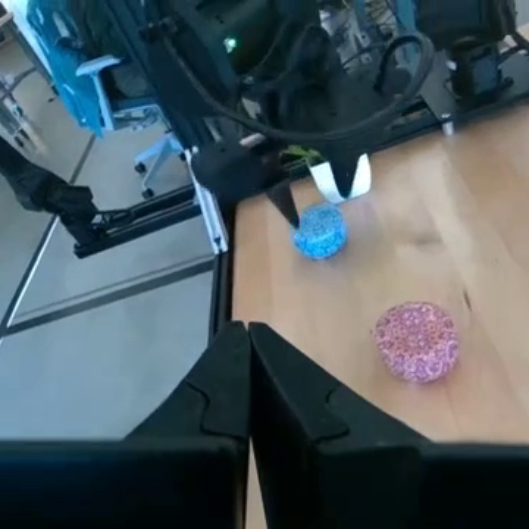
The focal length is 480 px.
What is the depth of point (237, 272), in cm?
60.8
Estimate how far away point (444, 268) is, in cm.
46.3
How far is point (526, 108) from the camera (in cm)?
57.3
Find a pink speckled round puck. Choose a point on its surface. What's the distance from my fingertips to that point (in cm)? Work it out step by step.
Where the fingertips would meet: pixel (251, 342), depth ≈ 10.9 cm
Pink speckled round puck: pixel (415, 331), depth ≈ 38.4 cm
Forward = object depth − fingertip depth = 38.4 − 10.9 = 27.5 cm
Right of the fingertips ≈ 15.9 cm
Down from the fingertips ≈ 3.9 cm
Total distance = √(forward² + right² + down²) = √(27.5² + 15.9² + 3.9²) = 32.0 cm
